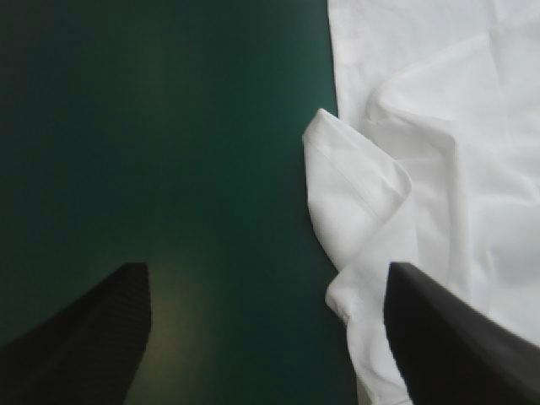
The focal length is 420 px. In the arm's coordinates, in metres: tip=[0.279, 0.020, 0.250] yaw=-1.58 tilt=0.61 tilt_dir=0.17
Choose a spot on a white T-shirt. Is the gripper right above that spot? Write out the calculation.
White T-shirt: pixel (438, 126)
Where the gripper would land: (301, 284)
Gap right in the picture ≈ 0.100 m
Gap up in the picture ≈ 0.106 m
Picture right, in the arm's axes = (cos(yaw), sin(yaw)) = (cos(-1.58), sin(-1.58)) = (-0.009, -1.000)
Picture up, in the arm's axes = (-sin(yaw), cos(yaw)) = (1.000, -0.009)
Move = gap right · picture right + gap up · picture up = 0.100 · (-0.009, -1.000) + 0.106 · (1.000, -0.009) = (0.105, -0.101) m
New position = tip + move = (0.279, 0.020) + (0.105, -0.101) = (0.384, -0.081) m
Distance to move = √(0.105² + (-0.101)²) = 0.146 m
Lined up (within 0.02 m)? 0.146 ≥ 0.02, so no
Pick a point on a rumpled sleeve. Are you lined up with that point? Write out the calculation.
Rumpled sleeve: pixel (354, 194)
Where the gripper would land: (301, 284)
Gap right in the picture ≈ 0.039 m
Gap up in the picture ≈ 0.060 m
Picture right, in the arm's axes = (cos(yaw), sin(yaw)) = (cos(-1.58), sin(-1.58)) = (-0.009, -1.000)
Picture up, in the arm's axes = (-sin(yaw), cos(yaw)) = (1.000, -0.009)
Move = gap right · picture right + gap up · picture up = 0.039 · (-0.009, -1.000) + 0.060 · (1.000, -0.009) = (0.060, -0.040) m
New position = tip + move = (0.279, 0.020) + (0.060, -0.040) = (0.339, -0.020) m
Distance to move = √(0.060² + (-0.040)²) = 0.072 m
Lined up (within 0.02 m)? 0.072 ≥ 0.02, so no
